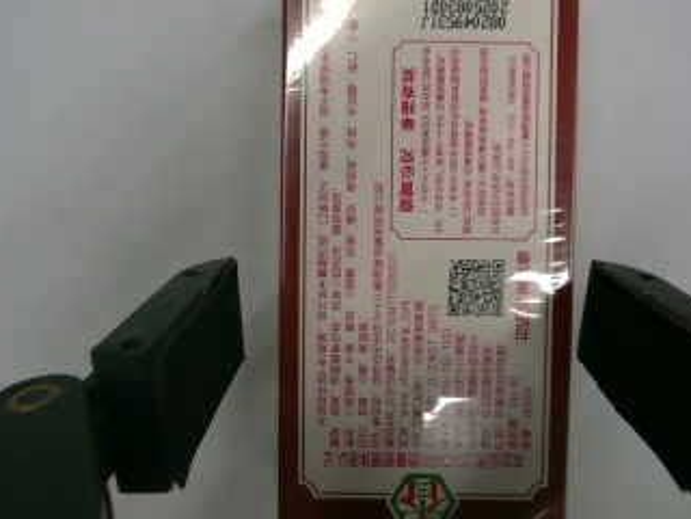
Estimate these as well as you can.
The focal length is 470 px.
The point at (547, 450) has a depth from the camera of 109 millimetres.
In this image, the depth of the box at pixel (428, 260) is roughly 111 millimetres.
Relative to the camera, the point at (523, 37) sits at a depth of 111 millimetres.
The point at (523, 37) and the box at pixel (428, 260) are 59 millimetres apart.
